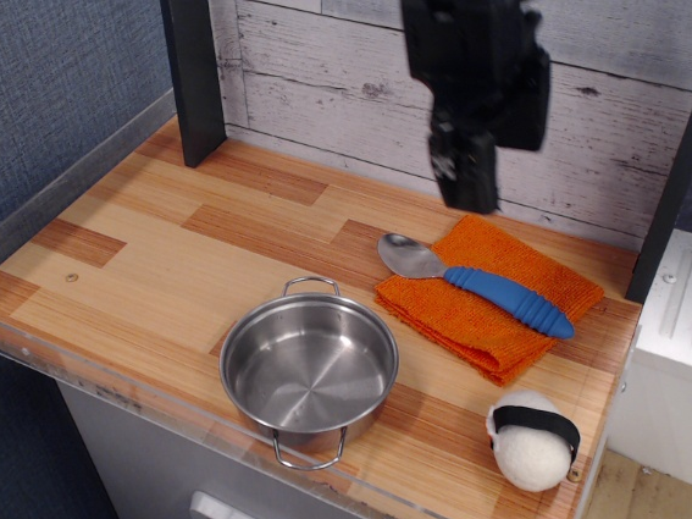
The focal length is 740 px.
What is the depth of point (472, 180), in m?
0.343
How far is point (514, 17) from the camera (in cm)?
32.7
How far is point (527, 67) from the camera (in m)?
0.371
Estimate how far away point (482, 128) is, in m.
0.346
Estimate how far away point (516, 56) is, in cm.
34.2
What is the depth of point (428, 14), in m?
0.327
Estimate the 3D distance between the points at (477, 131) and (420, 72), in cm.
4.0
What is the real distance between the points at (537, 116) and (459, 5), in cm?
9.1
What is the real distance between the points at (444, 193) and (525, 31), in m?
0.088
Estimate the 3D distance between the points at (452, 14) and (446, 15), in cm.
0.3
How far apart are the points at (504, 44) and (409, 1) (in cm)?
4.6
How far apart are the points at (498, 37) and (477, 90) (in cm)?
2.5
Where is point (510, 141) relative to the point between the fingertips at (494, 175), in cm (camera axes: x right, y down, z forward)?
1.2, -2.1, 1.4
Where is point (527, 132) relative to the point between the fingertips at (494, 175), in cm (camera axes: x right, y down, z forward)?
1.8, -2.3, 0.4
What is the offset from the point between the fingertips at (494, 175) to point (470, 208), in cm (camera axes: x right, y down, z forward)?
-1.7, 2.0, -2.0
